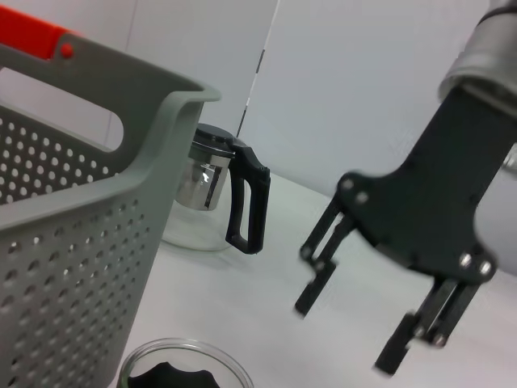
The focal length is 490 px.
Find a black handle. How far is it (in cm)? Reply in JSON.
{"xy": [246, 167], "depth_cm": 48.2}
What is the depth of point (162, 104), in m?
0.214
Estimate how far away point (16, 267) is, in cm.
16.7
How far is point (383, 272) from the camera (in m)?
0.624
